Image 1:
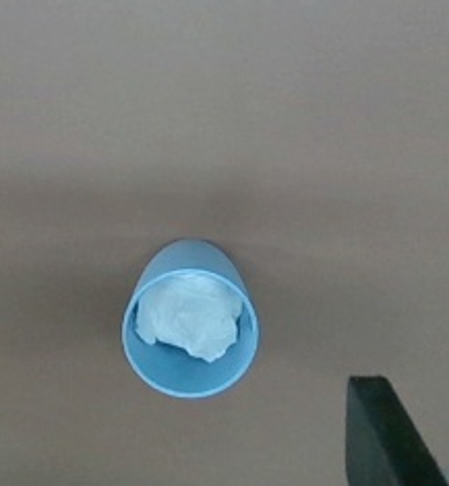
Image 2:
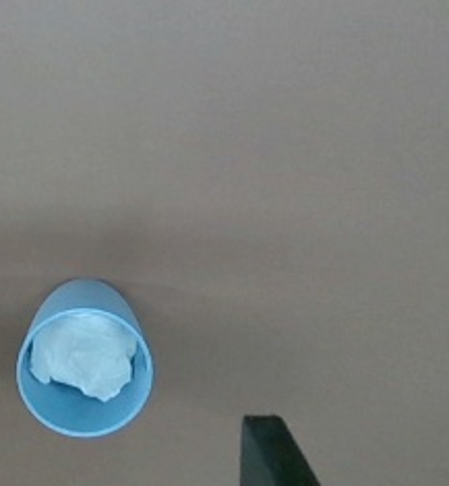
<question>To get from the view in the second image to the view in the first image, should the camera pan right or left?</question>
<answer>left</answer>
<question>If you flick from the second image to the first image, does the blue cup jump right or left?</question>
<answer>right</answer>
